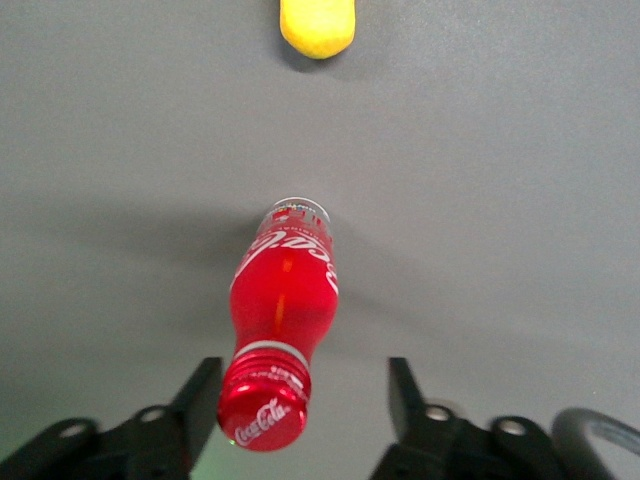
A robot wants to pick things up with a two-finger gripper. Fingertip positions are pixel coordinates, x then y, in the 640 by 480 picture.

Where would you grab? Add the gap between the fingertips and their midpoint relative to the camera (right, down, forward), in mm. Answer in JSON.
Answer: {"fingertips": [[203, 327], [343, 344]], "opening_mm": 50, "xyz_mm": [-18, 34, 136]}

